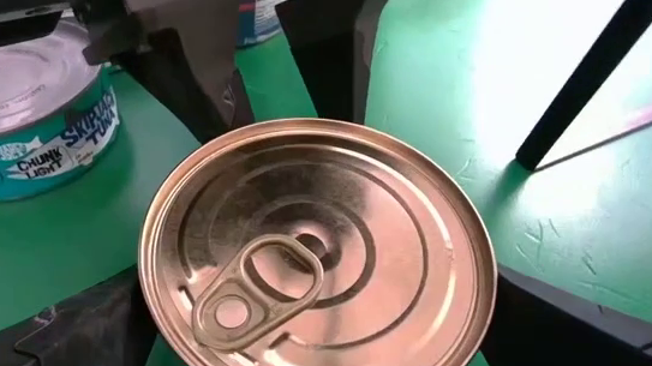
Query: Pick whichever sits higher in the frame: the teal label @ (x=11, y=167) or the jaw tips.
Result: the teal label @ (x=11, y=167)
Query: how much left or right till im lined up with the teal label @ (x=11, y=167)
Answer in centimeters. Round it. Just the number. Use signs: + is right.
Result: -11
